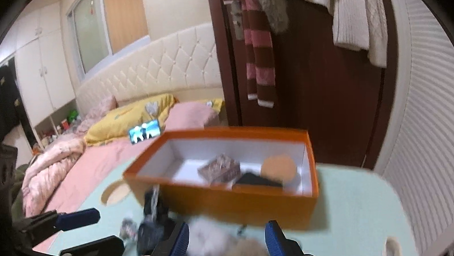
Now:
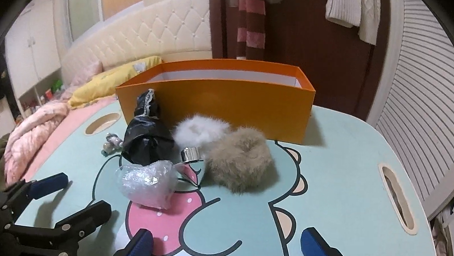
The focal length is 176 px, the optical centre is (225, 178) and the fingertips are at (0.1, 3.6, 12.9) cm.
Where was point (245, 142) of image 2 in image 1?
out of view
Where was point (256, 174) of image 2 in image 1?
out of view
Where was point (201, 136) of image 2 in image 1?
[206, 245]
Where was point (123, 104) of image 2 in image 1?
[133, 190]
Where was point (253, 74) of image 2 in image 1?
[262, 145]
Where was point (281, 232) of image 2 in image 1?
out of view
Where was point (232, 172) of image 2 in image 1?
out of view
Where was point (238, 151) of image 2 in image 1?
out of view
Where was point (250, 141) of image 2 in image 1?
out of view
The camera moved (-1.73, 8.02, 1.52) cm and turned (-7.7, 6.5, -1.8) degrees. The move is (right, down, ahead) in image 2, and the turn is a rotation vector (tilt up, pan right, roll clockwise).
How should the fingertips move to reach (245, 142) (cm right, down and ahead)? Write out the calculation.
Match in image 1: out of view, so can't triangulate
Estimated depth ≈ 13.8 cm
Right of the camera = (x - centre x) × depth / focal length = (245 - 225) × 13.8 / 176 = 1.6 cm
Down from the camera = (y - centre y) × depth / focal length = (142 - 178) × 13.8 / 176 = -2.8 cm
From the fingertips = (right, down, depth) - fingertips = (1.6, -2.8, 13.8) - (0.1, 3.6, 12.9) = (1.5, -6.4, 0.9) cm
Between the fingers? no
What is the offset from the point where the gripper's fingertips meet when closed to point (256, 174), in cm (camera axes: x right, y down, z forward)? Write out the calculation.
Match in image 1: out of view, so can't triangulate
Estimated depth ≈ 13.2 cm
Right of the camera = (x - centre x) × depth / focal length = (256 - 225) × 13.2 / 176 = 2.3 cm
Down from the camera = (y - centre y) × depth / focal length = (174 - 178) × 13.2 / 176 = -0.3 cm
From the fingertips = (right, down, depth) - fingertips = (2.3, -0.3, 13.2) - (0.1, 3.6, 12.9) = (2.2, -3.9, 0.3) cm
Between the fingers? no
